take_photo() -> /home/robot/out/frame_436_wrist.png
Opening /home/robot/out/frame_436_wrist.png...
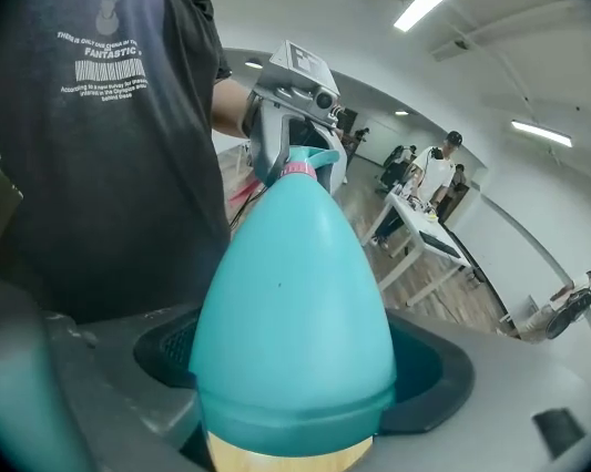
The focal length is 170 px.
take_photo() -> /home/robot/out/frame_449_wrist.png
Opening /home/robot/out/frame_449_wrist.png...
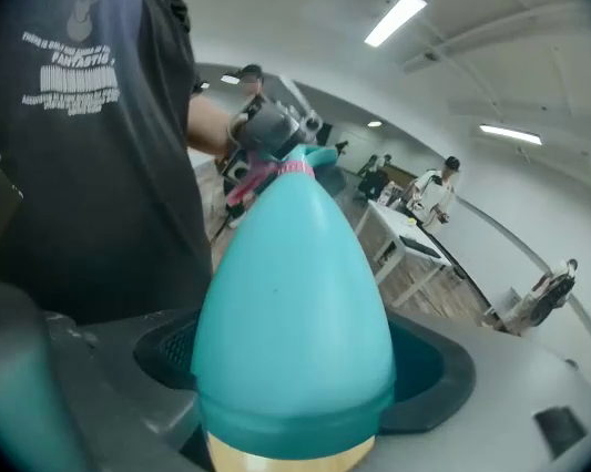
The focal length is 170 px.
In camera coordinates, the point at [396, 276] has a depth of two hundred thirty-seven centimetres.
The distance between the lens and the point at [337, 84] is two hundred seventy-four centimetres.
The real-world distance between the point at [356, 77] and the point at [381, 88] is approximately sixty-four centimetres.
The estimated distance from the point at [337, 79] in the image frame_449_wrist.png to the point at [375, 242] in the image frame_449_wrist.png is three hundred fifty-six centimetres.
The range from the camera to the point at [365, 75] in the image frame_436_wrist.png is two hundred forty-three centimetres.
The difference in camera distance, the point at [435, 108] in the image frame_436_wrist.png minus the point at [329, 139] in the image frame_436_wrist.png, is two hundred twenty-six centimetres.
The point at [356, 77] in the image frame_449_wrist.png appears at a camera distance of two hundred fifty-nine centimetres.
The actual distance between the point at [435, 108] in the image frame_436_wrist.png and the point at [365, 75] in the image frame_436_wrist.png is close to one hundred seventy-six centimetres.
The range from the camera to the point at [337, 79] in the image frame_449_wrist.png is two hundred sixty-seven centimetres.
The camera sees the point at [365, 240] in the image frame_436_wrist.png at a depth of two hundred thirty-seven centimetres.
